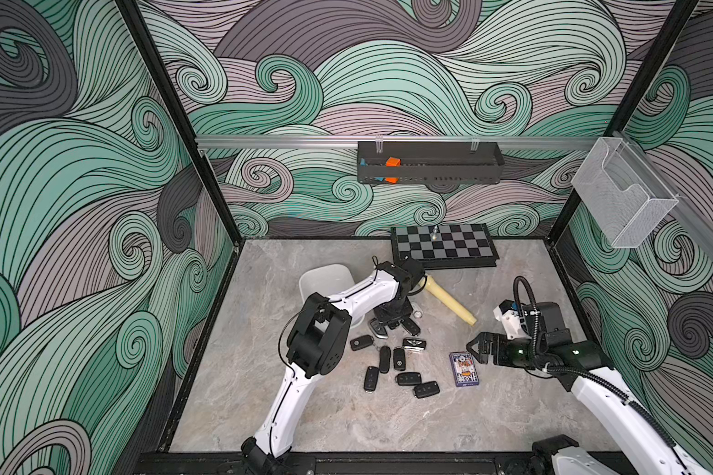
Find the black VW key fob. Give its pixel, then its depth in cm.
(366, 341), 95.9 cm
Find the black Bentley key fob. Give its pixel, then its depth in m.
(409, 343), 0.952 m
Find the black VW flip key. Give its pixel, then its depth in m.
(400, 357), 0.925 m
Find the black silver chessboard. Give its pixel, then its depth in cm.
(424, 246), 116.4 cm
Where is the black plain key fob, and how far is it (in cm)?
(385, 351), 93.6 cm
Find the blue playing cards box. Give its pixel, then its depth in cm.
(462, 363), 90.3 cm
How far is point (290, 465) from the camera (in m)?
0.757
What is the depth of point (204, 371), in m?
0.917
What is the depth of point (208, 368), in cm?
91.8
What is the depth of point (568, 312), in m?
1.034
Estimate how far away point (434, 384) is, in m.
0.873
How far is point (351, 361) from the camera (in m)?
0.930
